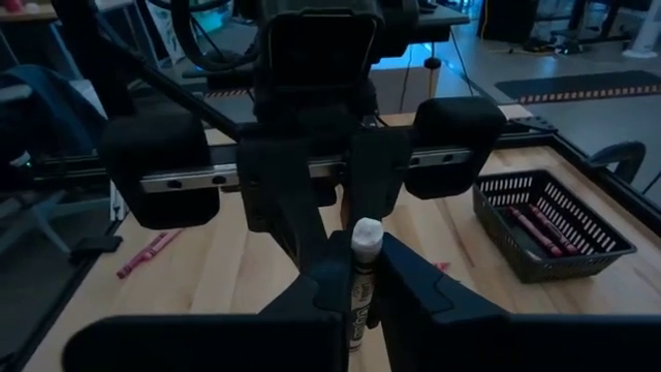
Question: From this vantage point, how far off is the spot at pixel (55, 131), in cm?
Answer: 137.7 cm

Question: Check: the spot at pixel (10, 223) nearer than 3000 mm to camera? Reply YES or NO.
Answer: YES

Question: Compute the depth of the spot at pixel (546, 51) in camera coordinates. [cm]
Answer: 393.7 cm

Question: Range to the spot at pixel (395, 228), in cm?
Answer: 46.0 cm

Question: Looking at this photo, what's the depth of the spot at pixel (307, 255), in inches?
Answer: 5.2 in

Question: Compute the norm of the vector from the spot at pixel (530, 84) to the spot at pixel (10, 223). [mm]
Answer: 3964 mm

